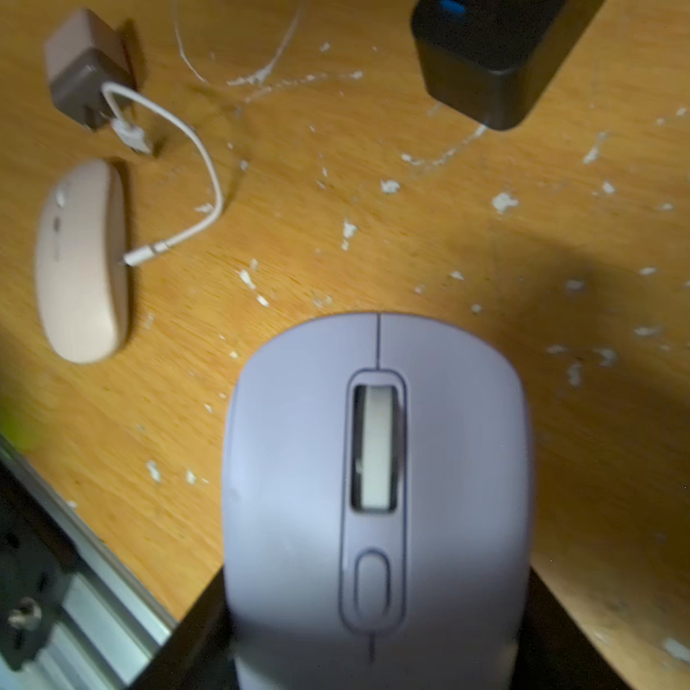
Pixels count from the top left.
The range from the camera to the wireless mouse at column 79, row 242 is 21 cm.
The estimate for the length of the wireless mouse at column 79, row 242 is 11 cm.
